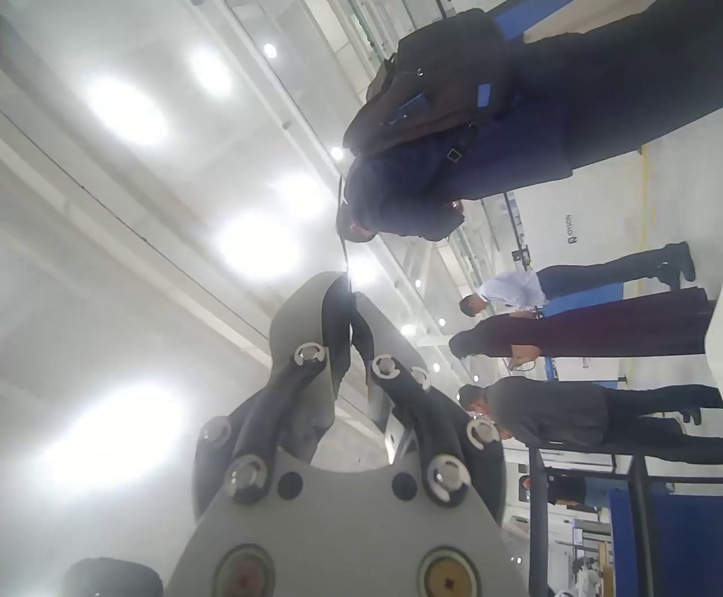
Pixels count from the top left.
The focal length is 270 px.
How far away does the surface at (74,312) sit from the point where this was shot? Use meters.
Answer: 2.891 m.
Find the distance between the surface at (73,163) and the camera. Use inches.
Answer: 113.0 in.
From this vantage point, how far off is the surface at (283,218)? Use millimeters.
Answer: 4490 mm.
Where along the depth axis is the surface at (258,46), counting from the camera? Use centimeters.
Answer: 365.4 cm.
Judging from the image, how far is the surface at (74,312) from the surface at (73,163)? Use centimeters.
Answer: 172.7 cm.
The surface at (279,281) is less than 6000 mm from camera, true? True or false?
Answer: True.
